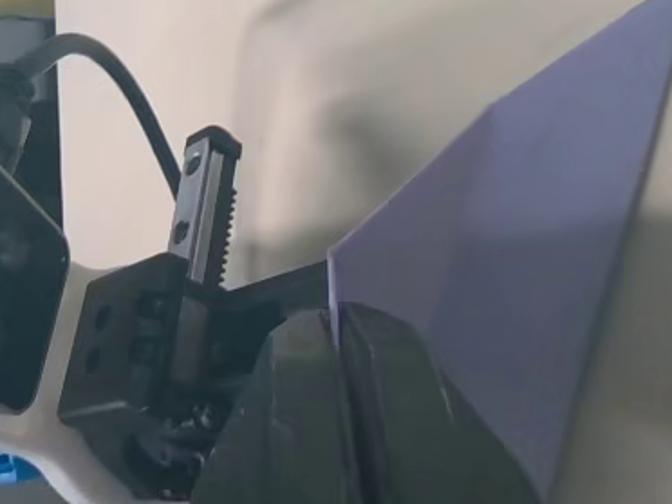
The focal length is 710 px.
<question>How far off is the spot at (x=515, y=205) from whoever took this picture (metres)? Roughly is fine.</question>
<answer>roughly 0.12 meters</answer>
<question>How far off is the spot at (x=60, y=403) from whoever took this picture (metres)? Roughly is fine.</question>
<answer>roughly 0.15 meters</answer>
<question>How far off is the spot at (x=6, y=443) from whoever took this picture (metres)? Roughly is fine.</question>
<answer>roughly 0.15 meters</answer>
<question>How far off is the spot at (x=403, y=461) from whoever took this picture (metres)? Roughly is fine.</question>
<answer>roughly 0.06 meters</answer>
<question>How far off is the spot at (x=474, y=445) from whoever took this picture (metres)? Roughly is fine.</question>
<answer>roughly 0.07 meters</answer>
